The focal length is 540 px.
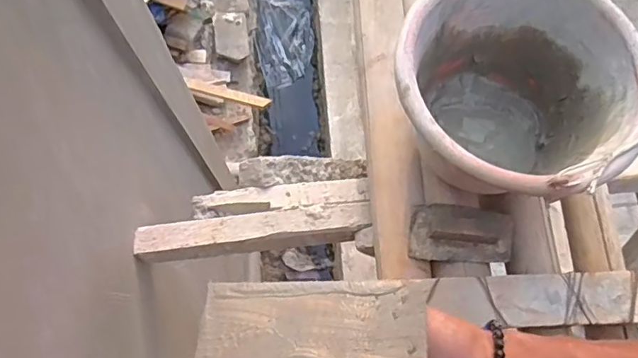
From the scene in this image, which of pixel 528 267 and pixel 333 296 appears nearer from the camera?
pixel 333 296

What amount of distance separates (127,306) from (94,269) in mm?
99

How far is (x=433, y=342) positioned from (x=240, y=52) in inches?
70.50

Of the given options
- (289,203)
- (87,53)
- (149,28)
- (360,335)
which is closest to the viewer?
(360,335)

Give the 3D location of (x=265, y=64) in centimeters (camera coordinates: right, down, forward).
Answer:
(-24.3, -52.0, 247.0)

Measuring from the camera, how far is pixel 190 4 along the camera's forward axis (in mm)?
1902

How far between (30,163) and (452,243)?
0.433 meters

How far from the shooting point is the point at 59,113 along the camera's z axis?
1.670 feet

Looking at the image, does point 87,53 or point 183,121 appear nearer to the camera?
point 87,53

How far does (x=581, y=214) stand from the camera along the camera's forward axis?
2.138ft

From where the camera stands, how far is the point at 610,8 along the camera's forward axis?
53.9 cm

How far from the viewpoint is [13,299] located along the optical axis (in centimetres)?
40.5

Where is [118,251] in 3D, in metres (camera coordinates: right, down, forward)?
(-0.231, 0.084, 0.625)

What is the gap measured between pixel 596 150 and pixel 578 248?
0.166 metres

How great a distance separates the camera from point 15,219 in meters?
0.419

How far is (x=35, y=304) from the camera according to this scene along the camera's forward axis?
43.6 cm

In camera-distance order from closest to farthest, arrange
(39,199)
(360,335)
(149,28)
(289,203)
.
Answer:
(360,335)
(39,199)
(289,203)
(149,28)

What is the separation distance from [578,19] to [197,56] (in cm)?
166.2

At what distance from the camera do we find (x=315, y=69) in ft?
8.161

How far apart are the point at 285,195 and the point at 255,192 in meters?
0.040

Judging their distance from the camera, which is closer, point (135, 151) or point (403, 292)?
point (403, 292)

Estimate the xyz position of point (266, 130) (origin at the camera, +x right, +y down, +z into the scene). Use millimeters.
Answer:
(-235, -216, 2433)

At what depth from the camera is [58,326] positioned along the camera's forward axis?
0.473m
